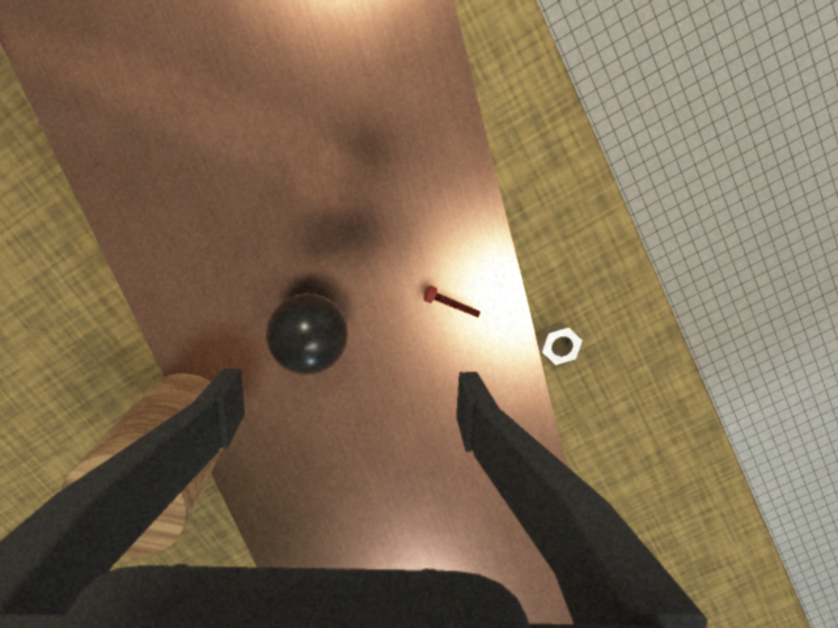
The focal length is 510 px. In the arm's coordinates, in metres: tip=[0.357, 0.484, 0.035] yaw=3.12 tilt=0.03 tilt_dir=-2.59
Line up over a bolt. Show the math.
Bolt: at (448, 301)
Going straight down, the gripper lands at: (358, 297)
Error right in the image ≈ 0.049 m
Error up in the image ≈ 0.000 m
Image right, in the arm's axes = (cos(yaw), sin(yaw)) = (cos(3.12), sin(3.12)) = (-1.000, 0.022)
Image up, in the arm's axes = (-sin(yaw), cos(yaw)) = (-0.022, -1.000)
Move = error right · image right + error up · image up = 0.049 · (-1.000, 0.022) + 0.000 · (-0.022, -1.000) = (-0.049, 0.001) m
New position = tip + move = (0.357, 0.484) + (-0.049, 0.001) = (0.308, 0.485) m
Length of the move = √((-0.049)² + 0.001²) = 0.049 m
Lined up before moving (within 0.02 m)? 0.049 ≥ 0.02, so no
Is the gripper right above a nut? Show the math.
Nut: at (563, 352)
Going straight down, the gripper lands at: (358, 297)
Error right in the image ≈ 0.117 m
Error up in the image ≈ -0.030 m
Image right, in the arm's axes = (cos(yaw), sin(yaw)) = (cos(3.12), sin(3.12)) = (-1.000, 0.022)
Image up, in the arm's axes = (-sin(yaw), cos(yaw)) = (-0.022, -1.000)
Move = error right · image right + error up · image up = 0.117 · (-1.000, 0.022) + (-0.030) · (-0.022, -1.000) = (-0.116, 0.033) m
New position = tip + move = (0.357, 0.484) + (-0.116, 0.033) = (0.241, 0.517) m
Length of the move = √((-0.116)² + 0.033²) = 0.121 m
Lined up (within 0.02 m)? 0.121 ≥ 0.02, so no
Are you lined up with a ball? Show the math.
Ball: at (307, 334)
Going straight down, the gripper lands at: (358, 297)
Error right in the image ≈ -0.024 m
Error up in the image ≈ -0.008 m
Image right, in the arm's axes = (cos(yaw), sin(yaw)) = (cos(3.12), sin(3.12)) = (-1.000, 0.022)
Image up, in the arm's axes = (-sin(yaw), cos(yaw)) = (-0.022, -1.000)
Move = error right · image right + error up · image up = -0.024 · (-1.000, 0.022) + (-0.008) · (-0.022, -1.000) = (0.024, 0.007) m
New position = tip + move = (0.357, 0.484) + (0.024, 0.007) = (0.381, 0.491) m
Length of the move = √(0.024² + 0.007²) = 0.025 m
Lined up (within 0.02 m)? 0.025 ≥ 0.02, so no
